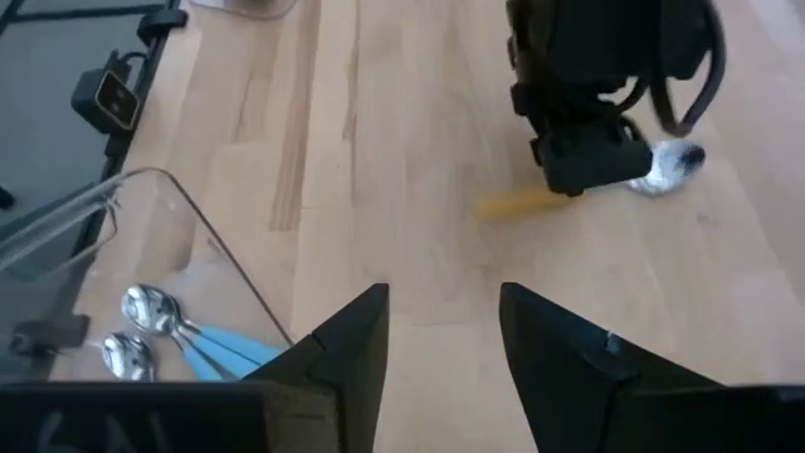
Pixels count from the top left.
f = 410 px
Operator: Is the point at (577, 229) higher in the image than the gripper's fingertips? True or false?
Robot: True.
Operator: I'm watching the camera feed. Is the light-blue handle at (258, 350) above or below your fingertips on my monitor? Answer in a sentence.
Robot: The light-blue handle at (258, 350) appears below the fingertips in the picture.
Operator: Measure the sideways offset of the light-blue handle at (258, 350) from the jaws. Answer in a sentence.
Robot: Relative to the jaws, the side-to-side position of the light-blue handle at (258, 350) is 11.9 centimetres left.
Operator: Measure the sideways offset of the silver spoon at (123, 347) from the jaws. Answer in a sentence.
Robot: Relative to the jaws, the side-to-side position of the silver spoon at (123, 347) is 22.2 centimetres left.
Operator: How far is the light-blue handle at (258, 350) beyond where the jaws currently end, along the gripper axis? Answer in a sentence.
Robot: The approach depth from the fingertips to the light-blue handle at (258, 350) is about 15.2 centimetres.
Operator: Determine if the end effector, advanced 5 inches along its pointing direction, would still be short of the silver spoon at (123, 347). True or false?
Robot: True.
